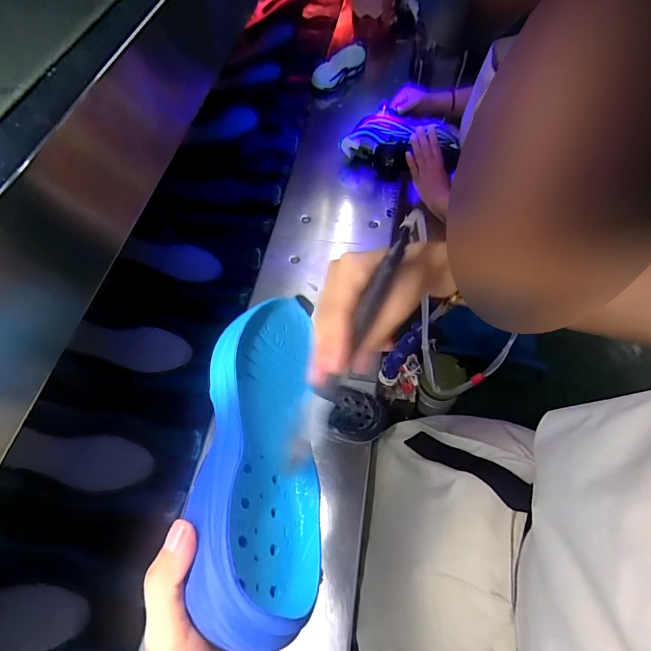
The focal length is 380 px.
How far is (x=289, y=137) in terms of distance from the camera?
1040 millimetres

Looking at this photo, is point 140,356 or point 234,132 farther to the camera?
point 234,132

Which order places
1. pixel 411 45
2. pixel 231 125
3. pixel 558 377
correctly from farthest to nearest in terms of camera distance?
pixel 411 45
pixel 558 377
pixel 231 125

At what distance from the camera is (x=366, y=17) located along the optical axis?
1401 mm

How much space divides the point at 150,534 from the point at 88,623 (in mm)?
112

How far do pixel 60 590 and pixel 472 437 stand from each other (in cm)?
55.9

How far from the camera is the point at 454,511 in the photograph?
0.386 metres

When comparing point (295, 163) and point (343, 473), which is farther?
point (295, 163)

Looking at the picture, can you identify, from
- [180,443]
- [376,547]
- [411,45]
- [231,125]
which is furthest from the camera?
[411,45]

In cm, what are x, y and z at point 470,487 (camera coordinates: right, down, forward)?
(14.8, 16.6, 38.9)

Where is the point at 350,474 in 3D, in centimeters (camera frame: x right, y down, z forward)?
(3.4, 20.5, 52.5)

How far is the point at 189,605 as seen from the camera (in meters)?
0.185

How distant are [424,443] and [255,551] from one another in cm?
34.0

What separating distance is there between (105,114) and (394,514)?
1.030 meters

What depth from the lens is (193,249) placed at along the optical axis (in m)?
0.765

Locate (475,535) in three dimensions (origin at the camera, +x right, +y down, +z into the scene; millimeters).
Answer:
(143, 200, 363)

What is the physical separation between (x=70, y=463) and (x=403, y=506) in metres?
0.473

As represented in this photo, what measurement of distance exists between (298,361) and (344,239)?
1.492ft

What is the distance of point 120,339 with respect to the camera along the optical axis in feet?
2.097

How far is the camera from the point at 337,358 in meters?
0.240

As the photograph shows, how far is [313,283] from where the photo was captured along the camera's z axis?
2.261 feet

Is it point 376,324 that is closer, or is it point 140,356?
point 376,324

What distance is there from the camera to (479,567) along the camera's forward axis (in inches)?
13.60
